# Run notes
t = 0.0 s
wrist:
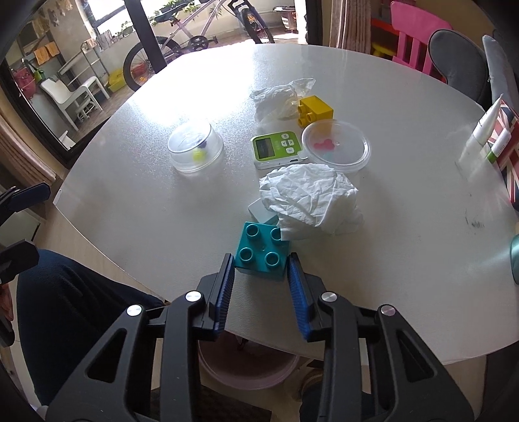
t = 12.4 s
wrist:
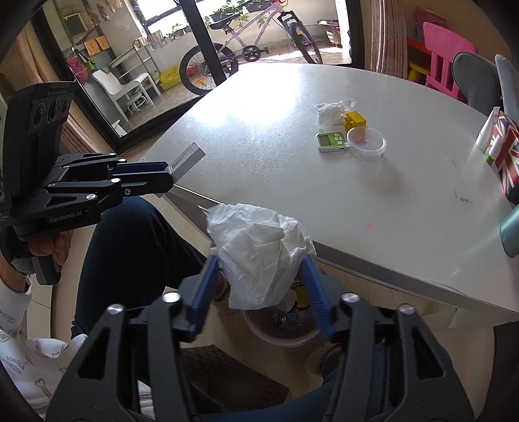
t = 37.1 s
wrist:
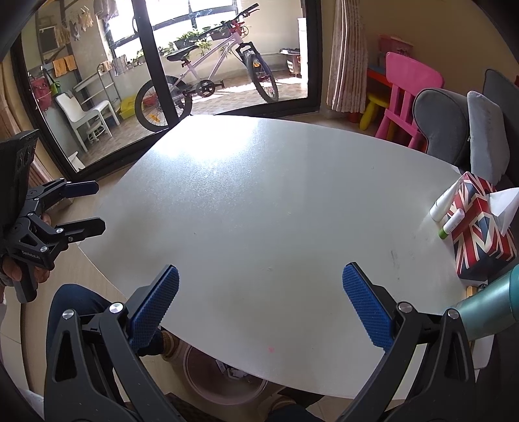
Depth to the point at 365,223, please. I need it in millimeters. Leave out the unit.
287
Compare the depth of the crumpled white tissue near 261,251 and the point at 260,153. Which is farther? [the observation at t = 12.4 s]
point at 260,153
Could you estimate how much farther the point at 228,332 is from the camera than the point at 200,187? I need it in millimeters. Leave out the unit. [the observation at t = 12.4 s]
275
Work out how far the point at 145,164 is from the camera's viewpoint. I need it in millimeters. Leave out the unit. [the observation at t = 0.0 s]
211
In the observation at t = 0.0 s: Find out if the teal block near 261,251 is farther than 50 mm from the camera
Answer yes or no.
yes
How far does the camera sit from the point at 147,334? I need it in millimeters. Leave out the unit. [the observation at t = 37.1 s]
67
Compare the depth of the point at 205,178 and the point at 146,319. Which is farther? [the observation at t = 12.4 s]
point at 205,178
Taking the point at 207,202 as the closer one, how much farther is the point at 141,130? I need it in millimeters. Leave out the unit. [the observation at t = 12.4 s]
1106
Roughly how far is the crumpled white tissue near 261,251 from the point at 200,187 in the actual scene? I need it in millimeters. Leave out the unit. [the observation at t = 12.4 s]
219
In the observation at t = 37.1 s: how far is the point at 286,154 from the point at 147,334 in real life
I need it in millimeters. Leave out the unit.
400
